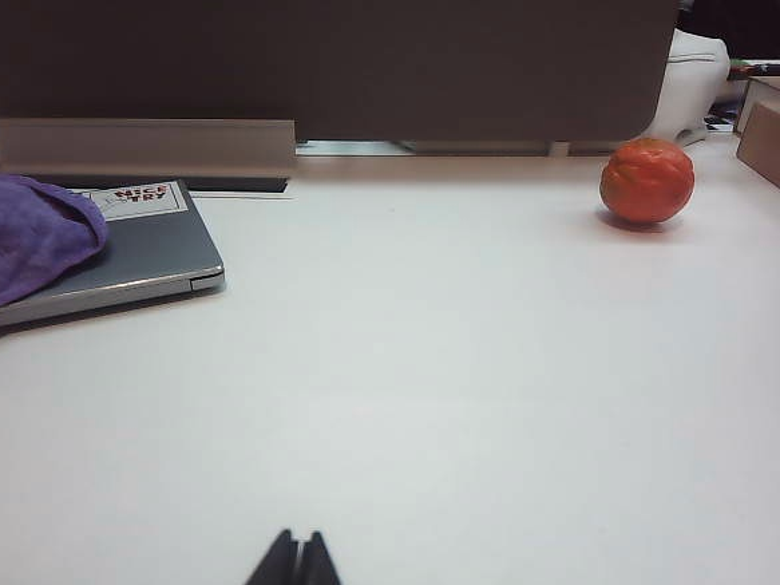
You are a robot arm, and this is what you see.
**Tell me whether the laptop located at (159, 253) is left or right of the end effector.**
left

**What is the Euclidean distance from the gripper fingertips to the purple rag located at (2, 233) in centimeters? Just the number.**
40.8

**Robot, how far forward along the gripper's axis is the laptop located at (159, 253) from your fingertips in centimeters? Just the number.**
37.1

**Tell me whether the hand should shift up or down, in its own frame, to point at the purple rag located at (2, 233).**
down

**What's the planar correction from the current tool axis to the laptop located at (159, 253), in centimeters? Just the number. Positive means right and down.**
[-15.6, 12.5]

